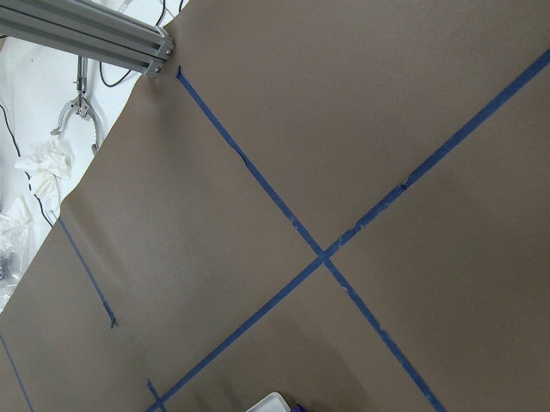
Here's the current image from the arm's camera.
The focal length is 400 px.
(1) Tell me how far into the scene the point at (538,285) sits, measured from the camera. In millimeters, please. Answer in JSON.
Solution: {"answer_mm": 364}
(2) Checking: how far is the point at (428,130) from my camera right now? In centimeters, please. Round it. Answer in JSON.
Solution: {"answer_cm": 41}
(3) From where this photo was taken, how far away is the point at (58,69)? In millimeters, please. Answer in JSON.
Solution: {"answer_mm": 917}
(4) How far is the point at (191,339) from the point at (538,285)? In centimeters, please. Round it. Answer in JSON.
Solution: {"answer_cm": 46}
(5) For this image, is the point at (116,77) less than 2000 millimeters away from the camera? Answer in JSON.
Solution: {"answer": true}
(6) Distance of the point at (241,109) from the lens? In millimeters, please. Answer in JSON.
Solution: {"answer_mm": 530}
